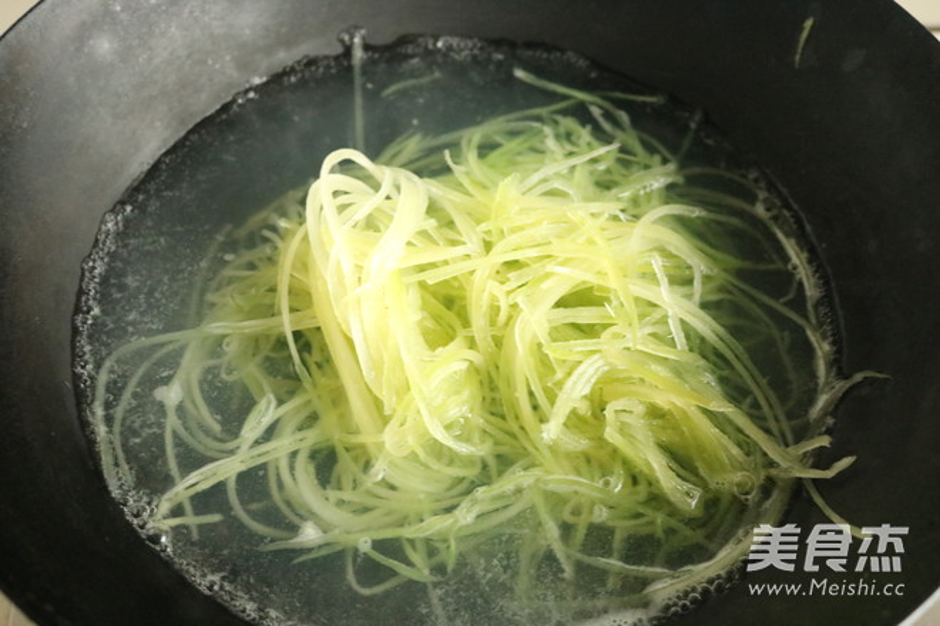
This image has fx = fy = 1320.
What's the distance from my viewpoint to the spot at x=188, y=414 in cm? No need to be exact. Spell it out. Thirty-seven centimetres
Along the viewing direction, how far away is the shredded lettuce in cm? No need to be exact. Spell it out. Thirty-six centimetres
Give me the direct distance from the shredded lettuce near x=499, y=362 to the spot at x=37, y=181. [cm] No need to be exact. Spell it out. Fourteen centimetres
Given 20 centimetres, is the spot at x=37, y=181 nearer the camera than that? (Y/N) N
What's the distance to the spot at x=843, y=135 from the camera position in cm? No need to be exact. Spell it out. Thirty-nine centimetres
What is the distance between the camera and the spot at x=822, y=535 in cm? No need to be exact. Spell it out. Thirty-four centimetres
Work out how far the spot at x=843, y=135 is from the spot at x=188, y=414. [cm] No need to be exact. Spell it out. Twenty-one centimetres
